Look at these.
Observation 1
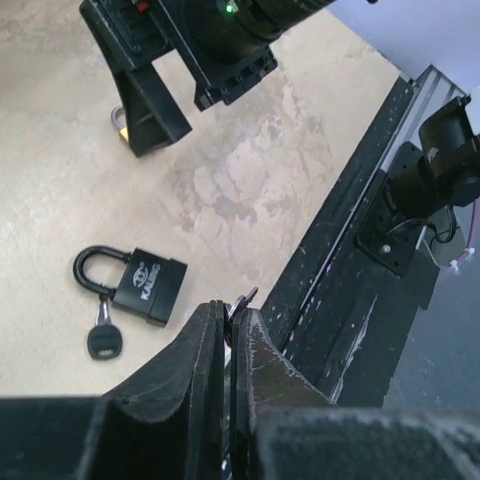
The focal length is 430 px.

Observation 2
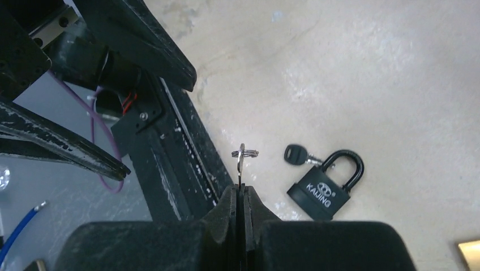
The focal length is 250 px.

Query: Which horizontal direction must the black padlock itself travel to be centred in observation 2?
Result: left
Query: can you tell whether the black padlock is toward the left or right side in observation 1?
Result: left
